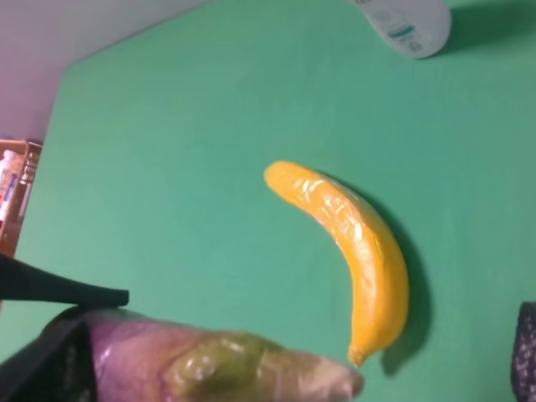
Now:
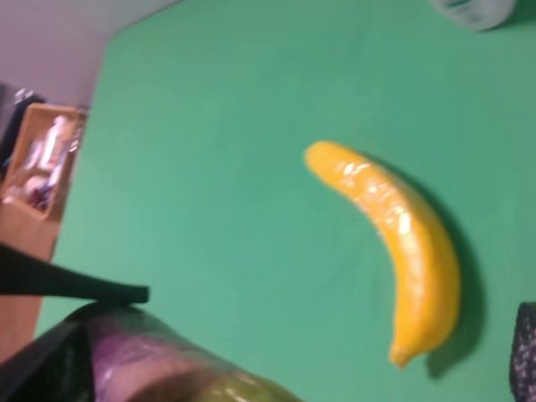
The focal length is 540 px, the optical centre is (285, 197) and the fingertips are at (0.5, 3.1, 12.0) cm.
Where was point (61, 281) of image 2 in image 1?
[52, 285]
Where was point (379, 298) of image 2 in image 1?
[336, 305]
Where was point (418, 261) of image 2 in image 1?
[371, 266]
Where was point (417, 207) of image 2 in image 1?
[368, 217]
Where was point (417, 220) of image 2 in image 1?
[369, 230]
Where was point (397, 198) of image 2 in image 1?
[350, 210]
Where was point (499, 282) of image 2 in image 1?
[443, 284]
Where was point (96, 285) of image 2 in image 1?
[83, 288]
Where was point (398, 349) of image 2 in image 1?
[356, 348]
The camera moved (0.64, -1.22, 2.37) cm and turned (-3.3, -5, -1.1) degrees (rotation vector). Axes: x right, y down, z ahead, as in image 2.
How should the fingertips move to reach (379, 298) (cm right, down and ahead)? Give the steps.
In image 1: (336, 305)
Lens distortion: small
With the camera's turn undone = (336, 305) rotated by (3.3, 5, 1.1) degrees = (382, 275)
Parallax in y = 275 − 298 = -23 px
Pixels from centre = 275 − 197 = 78 px
Depth = (focal length × move down − pixels from centre × move ahead) ÷ parallax = (540 × (-1.22) − 78 × 2.37) ÷ (-23) = (-658.8 − 184.86) ÷ (-23) = -843.66 ÷ (-23) = 36.7 cm
Right of the camera = (x − centre x) × depth ÷ focal length = (379 − 285) × 36.7 ÷ 540 = 6.4 cm
Down from the camera = (y − centre y) × depth ÷ focal length = (298 − 197) × 36.7 ÷ 540 = 6.9 cm
Offset = (right, down, depth) − fingertips = (6.4, 6.9, 36.7) − (0.5, 3.1, 12.0) = (5.9, 3.8, 24.7) cm
Would closing now pinch that exact spot? no
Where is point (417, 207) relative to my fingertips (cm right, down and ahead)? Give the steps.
In image 1: (368, 217)
Lens distortion: small
With the camera's turn undone = (368, 217) rotated by (3.3, 5, 1.1) degrees = (417, 188)
Parallax in y = 188 − 207 = -19 px
Pixels from centre = 188 − 197 = -9 px
Depth = (focal length × move down − pixels from centre × move ahead) ÷ parallax = (540 × (-1.22) − (-9) × 2.37) ÷ (-19) = (-658.8 − (-21.33)) ÷ (-19) = -637.47 ÷ (-19) = 33.6 cm
Right of the camera = (x − centre x) × depth ÷ focal length = (417 − 285) × 33.6 ÷ 540 = 8.2 cm
Down from the camera = (y − centre y) × depth ÷ focal length = (207 − 197) × 33.6 ÷ 540 = 0.6 cm
Offset = (right, down, depth) − fingertips = (8.2, 0.6, 33.6) − (0.5, 3.1, 12.0) = (7.7, -2.5, 21.6) cm
Would closing now pinch that exact spot? no
